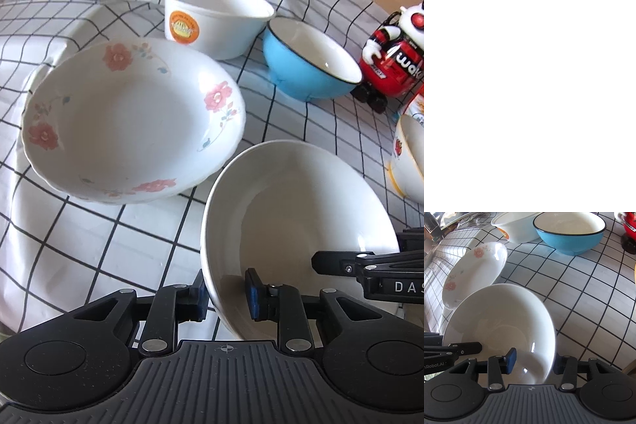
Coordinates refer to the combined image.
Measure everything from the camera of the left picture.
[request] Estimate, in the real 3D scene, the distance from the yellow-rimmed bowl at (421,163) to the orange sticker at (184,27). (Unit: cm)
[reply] Roughly 39 centimetres in a straight line.
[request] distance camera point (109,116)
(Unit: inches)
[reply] That's 7 inches.
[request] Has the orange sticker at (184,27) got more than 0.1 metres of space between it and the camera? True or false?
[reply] True.
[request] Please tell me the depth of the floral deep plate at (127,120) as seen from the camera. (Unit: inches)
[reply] 7 inches, roughly.
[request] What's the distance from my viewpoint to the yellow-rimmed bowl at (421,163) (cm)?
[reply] 28 centimetres, roughly.
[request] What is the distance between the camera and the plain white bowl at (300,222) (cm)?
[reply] It's about 18 centimetres away.
